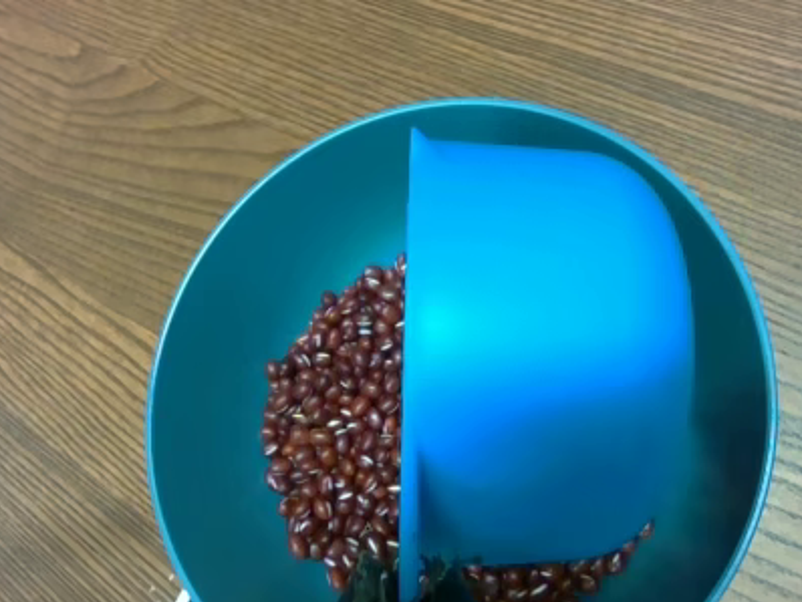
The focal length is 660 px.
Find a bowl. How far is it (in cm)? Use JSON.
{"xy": [315, 224], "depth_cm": 21.7}
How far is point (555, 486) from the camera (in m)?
0.095
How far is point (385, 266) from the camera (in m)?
0.240
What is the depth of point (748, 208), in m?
0.259
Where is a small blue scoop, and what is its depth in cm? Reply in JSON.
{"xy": [547, 339], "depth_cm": 9.0}
